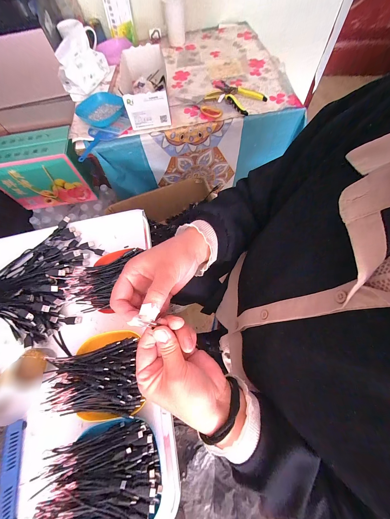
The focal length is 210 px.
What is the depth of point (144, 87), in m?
0.571
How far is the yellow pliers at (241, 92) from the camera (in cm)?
64.9
